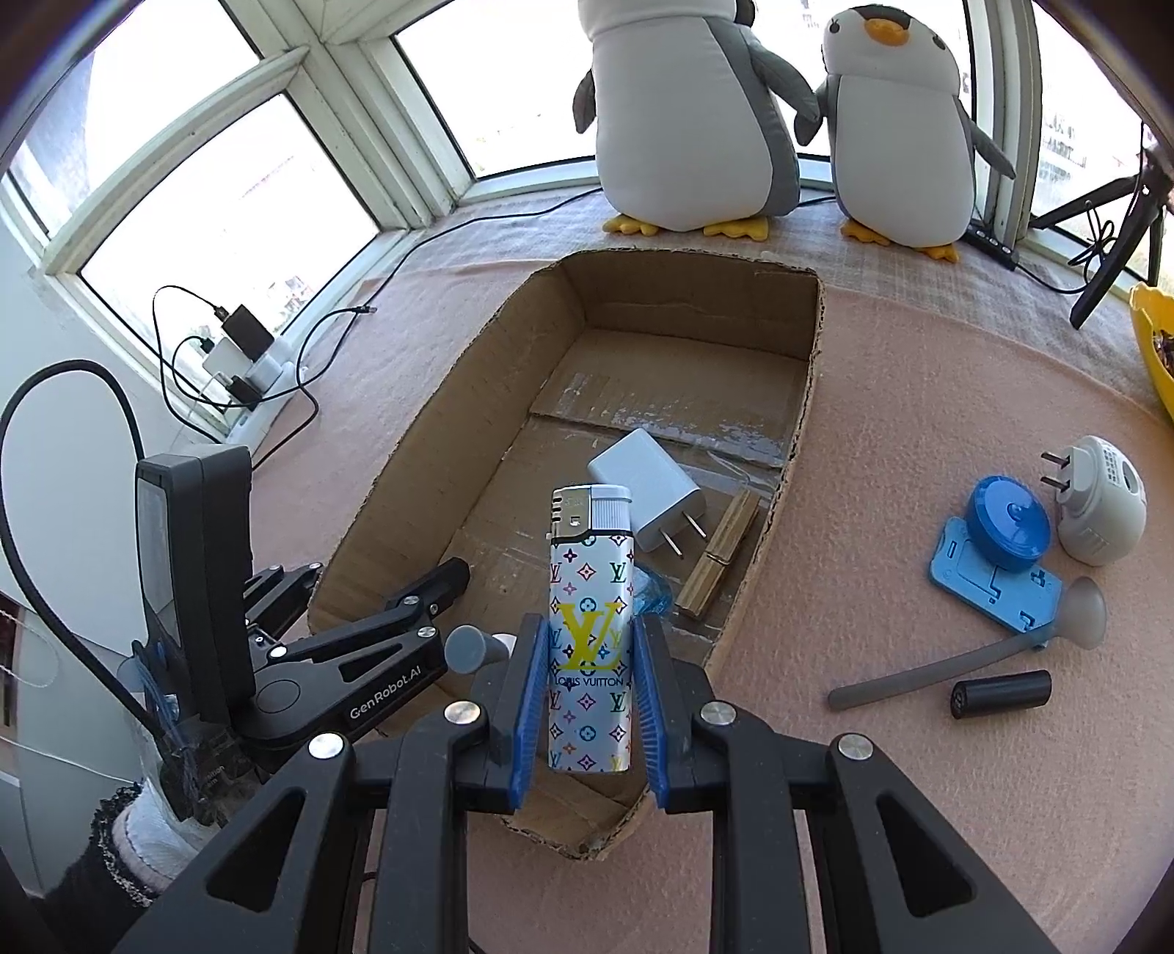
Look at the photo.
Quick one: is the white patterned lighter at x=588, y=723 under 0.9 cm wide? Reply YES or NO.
NO
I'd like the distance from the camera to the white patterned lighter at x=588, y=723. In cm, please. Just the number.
11.1
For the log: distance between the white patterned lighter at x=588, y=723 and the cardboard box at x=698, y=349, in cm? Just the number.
21.9
